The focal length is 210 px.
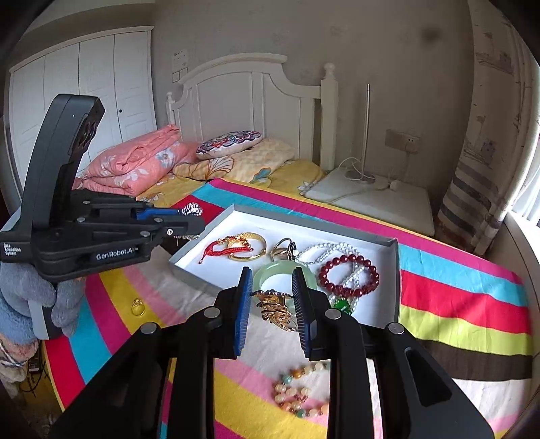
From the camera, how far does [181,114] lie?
1552 millimetres

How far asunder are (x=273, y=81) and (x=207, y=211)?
3.194ft

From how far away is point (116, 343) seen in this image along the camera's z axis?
174mm

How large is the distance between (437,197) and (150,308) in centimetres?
120.3

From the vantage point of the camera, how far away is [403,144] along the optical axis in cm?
81.6

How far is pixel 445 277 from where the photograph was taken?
0.237 m

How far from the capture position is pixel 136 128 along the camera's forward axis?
1729 millimetres

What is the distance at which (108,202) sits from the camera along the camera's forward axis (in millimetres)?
146

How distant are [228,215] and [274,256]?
129 millimetres

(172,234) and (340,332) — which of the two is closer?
(340,332)

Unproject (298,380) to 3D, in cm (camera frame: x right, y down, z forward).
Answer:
(2.6, 15.3, 15.8)

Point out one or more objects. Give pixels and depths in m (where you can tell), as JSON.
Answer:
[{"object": "beaded bracelet", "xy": [303, 391]}, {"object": "tray", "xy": [393, 267], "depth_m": 0.249}, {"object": "striped cloth", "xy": [456, 304]}]

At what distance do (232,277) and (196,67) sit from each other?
5.314 feet

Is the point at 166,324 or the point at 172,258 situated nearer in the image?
the point at 166,324

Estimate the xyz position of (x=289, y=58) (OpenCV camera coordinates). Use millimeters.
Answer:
(100, -923, 892)

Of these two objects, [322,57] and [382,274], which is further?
[322,57]

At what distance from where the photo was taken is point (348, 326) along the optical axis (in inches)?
2.51

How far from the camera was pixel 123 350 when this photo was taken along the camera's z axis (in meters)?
0.046
